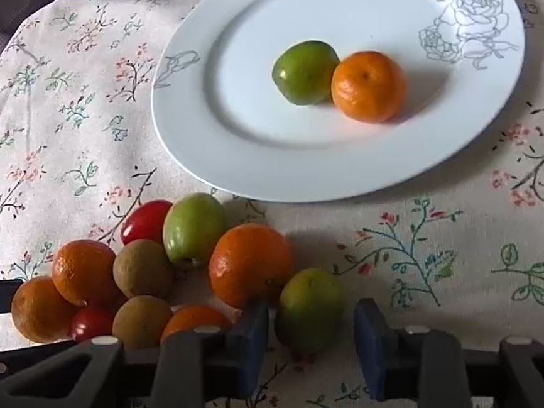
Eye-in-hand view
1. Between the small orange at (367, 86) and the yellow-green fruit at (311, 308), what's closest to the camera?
the yellow-green fruit
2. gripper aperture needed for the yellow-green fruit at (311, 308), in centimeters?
2.3 cm
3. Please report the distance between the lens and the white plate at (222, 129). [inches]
9.0 in
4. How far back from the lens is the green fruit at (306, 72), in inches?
8.2 in
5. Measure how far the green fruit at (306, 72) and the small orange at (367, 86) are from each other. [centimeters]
3.2 cm
